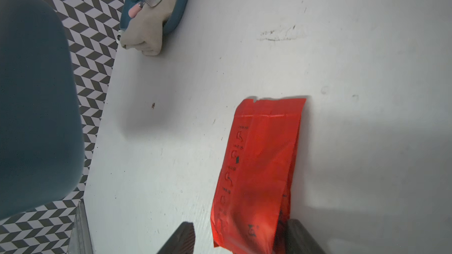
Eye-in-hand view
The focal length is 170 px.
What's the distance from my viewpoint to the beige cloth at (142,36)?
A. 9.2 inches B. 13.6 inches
A
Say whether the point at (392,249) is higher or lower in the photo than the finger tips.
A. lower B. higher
A
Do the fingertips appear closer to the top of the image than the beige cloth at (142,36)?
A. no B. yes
A
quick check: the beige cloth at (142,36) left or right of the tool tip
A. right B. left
B
